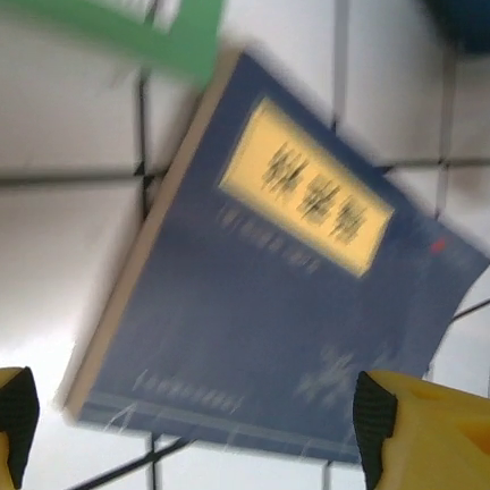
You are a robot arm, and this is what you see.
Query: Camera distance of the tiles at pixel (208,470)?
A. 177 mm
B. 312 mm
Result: A.
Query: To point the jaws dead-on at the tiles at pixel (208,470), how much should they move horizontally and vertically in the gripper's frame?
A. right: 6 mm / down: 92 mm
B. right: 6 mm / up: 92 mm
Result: A.
